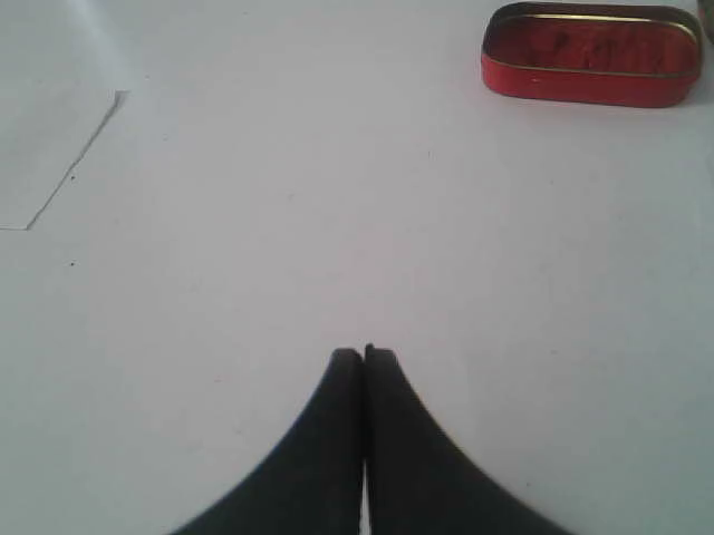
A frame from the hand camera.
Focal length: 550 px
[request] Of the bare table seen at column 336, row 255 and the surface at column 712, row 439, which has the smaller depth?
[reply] The surface at column 712, row 439
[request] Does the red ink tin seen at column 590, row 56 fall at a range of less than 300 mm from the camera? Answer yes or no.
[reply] No
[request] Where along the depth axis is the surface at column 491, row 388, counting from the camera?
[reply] Around 253 mm
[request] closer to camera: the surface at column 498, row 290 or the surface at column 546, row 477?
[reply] The surface at column 546, row 477
